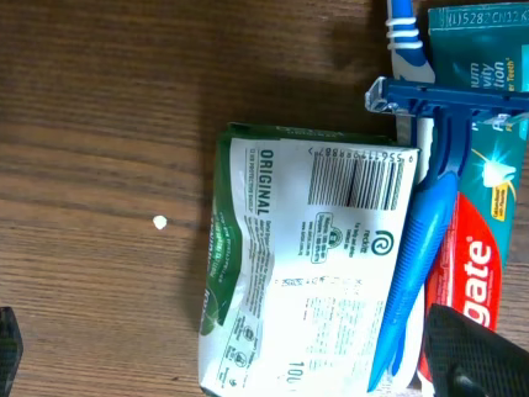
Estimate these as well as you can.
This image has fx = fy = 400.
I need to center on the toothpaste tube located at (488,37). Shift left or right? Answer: Right.
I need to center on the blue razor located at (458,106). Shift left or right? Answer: Right.
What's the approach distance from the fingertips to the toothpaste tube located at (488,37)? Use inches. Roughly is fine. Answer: 2in.
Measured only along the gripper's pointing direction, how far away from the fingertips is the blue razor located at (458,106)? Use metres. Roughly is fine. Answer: 0.04m.
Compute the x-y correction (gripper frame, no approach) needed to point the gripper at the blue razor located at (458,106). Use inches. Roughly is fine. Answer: Right by 3in, up by 2in.
